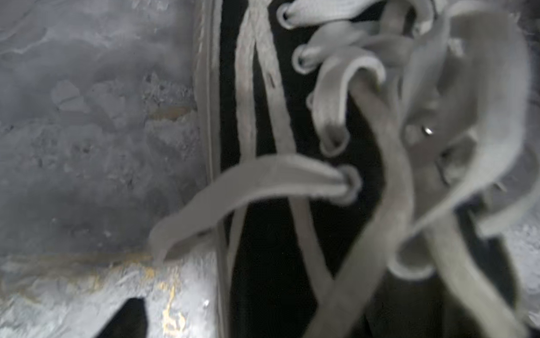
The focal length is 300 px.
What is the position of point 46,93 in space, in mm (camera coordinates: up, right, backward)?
(28, -90, -106)

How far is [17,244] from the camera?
0.108 metres

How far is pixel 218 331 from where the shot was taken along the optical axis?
13.2 cm

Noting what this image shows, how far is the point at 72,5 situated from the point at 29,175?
0.217 feet

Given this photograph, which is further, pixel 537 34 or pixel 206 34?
pixel 537 34

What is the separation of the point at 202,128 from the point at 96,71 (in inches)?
1.89

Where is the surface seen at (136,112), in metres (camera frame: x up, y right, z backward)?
(0.022, -0.056, -0.116)

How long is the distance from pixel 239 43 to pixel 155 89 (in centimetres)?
3.9

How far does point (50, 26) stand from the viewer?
0.344 ft

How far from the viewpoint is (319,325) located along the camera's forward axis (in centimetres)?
6.9

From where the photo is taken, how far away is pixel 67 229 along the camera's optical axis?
0.368ft

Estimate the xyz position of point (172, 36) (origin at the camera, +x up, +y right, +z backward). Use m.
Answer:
(0.053, -0.041, -0.117)

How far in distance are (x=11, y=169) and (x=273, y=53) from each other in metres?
0.111

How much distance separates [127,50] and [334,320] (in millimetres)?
114

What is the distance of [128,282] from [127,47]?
9.2 centimetres

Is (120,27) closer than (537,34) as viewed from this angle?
Yes

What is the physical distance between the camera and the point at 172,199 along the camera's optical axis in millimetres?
122

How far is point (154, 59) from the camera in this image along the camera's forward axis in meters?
0.116

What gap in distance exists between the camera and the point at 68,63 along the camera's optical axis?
0.353ft

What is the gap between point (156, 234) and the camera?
12.1 cm
